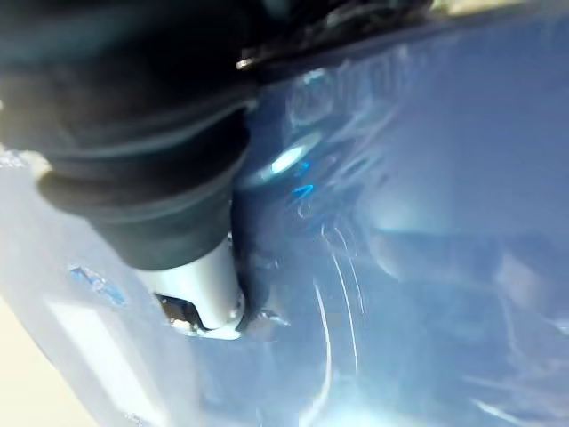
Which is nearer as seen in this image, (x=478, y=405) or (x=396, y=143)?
(x=396, y=143)

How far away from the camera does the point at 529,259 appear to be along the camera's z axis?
8.7 cm

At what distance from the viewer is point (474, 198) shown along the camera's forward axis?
90 millimetres

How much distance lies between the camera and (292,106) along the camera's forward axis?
88 millimetres

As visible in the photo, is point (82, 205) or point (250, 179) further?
point (250, 179)

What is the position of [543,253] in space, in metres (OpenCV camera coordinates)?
(0.088, 0.009, 0.088)

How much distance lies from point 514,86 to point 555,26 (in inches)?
0.60

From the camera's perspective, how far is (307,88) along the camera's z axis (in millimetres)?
84

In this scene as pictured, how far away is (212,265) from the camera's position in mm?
112

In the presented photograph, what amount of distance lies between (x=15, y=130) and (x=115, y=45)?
0.105 ft

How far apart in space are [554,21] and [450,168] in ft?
0.135

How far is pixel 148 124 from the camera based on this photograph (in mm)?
59

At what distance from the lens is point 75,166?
0.070m

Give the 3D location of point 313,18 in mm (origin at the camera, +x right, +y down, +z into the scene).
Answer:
(11, -61, 80)

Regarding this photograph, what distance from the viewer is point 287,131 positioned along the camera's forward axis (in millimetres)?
92

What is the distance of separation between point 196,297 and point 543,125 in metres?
0.136

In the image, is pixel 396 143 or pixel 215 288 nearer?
pixel 396 143

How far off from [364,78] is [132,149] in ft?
0.216

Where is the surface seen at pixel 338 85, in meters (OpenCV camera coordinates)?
(0.019, -0.042, 0.081)

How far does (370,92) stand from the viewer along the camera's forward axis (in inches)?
3.14

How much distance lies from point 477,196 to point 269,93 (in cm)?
7.7

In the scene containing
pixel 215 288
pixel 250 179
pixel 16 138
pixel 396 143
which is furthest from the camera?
pixel 215 288

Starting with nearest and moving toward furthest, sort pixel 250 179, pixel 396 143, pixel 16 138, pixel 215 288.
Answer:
pixel 16 138
pixel 396 143
pixel 250 179
pixel 215 288
